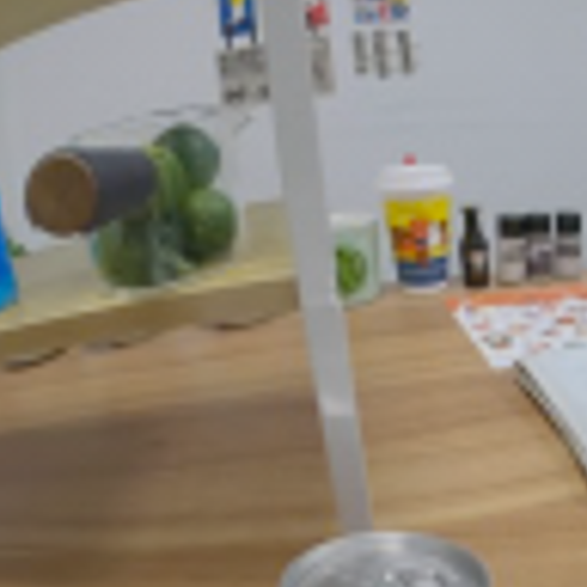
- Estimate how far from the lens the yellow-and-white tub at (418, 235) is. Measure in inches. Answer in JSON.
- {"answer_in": 23.1}
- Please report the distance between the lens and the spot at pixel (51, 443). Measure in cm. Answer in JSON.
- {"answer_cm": 41.6}
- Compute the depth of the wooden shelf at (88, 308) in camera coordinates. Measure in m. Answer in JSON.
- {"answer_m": 0.164}
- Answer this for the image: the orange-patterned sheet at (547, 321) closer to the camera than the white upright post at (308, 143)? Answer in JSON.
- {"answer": false}
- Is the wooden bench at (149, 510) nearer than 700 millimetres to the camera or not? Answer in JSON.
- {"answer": true}
